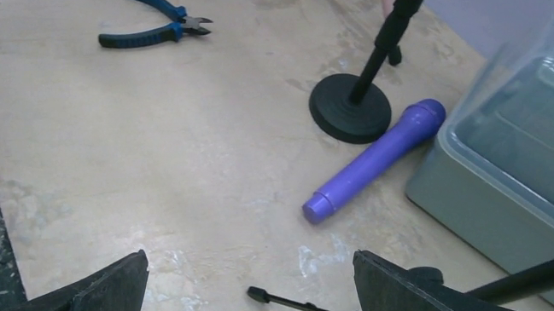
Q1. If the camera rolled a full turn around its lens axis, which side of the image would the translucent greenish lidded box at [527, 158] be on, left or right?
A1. right

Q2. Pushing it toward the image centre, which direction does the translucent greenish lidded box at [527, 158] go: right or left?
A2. left

